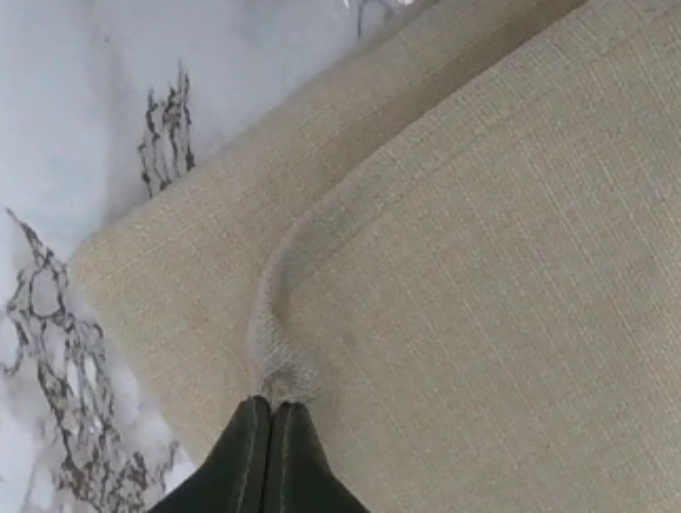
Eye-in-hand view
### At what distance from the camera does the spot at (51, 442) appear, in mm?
approximately 218 mm

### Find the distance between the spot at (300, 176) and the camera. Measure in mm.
approximately 188 mm

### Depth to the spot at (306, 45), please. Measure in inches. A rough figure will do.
approximately 8 in

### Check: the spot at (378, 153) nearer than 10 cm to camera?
no

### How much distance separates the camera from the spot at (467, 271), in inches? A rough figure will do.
approximately 7 in

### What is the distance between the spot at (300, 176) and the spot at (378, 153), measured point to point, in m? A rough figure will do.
approximately 0.02 m

